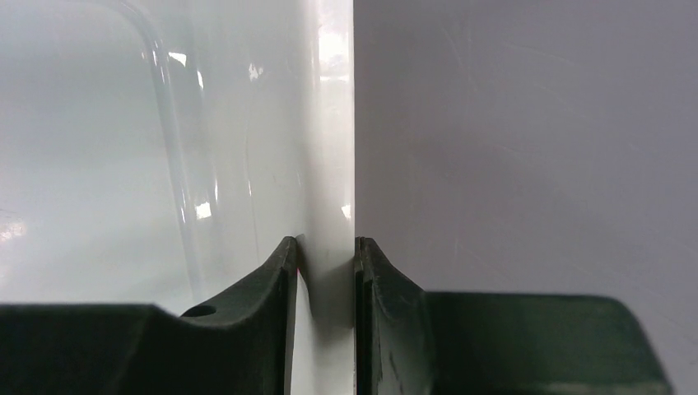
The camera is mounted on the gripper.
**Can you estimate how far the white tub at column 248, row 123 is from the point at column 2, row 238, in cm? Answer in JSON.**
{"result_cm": 16.4}

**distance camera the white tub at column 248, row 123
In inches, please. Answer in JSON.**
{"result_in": 9.2}

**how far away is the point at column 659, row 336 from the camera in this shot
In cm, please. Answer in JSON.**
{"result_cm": 18.0}

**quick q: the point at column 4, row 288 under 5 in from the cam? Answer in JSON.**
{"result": false}

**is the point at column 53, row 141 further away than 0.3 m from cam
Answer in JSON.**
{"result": false}

